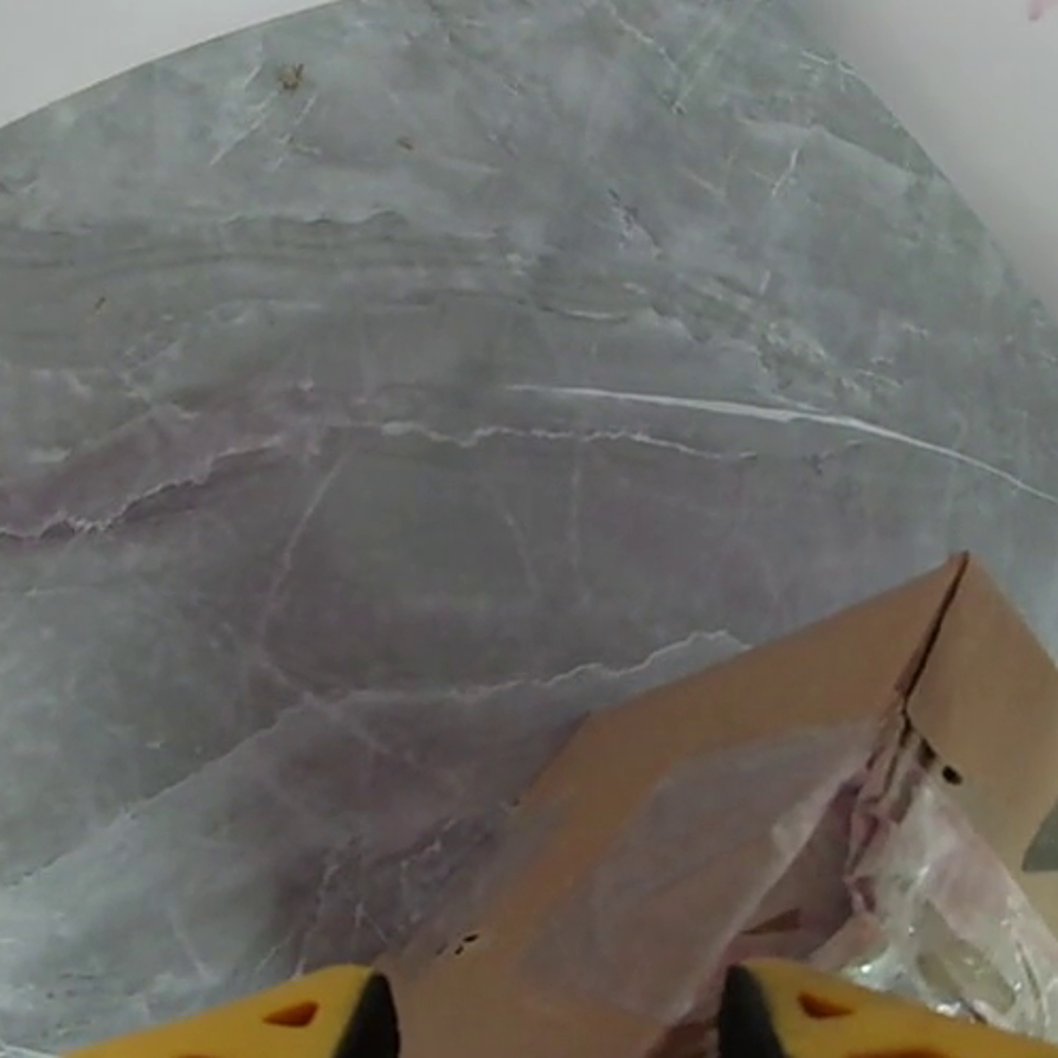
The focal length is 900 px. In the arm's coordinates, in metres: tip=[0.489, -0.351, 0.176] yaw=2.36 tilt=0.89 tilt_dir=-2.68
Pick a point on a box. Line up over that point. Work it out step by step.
Box: pixel (552, 1035)
Where the gripper would land: (355, 917)
Error right in the image ≈ 0.008 m
Error up in the image ≈ -0.011 m
Image right, in the arm's axes = (cos(yaw), sin(yaw)) = (cos(2.36), sin(2.36)) = (-0.710, 0.704)
Image up, in the arm's axes = (-sin(yaw), cos(yaw)) = (-0.704, -0.710)
Move = error right × image right + error up × image up = 0.008 × (-0.710, 0.704) + (-0.011) × (-0.704, -0.710) = (0.002, 0.013) m
New position = tip + move = (0.489, -0.351) + (0.002, 0.013) = (0.491, -0.338) m
Length of the move = √(0.002² + 0.013²) = 0.013 m
Lined up to begin with (within 0.02 m)? 0.013 < 0.02, so yes
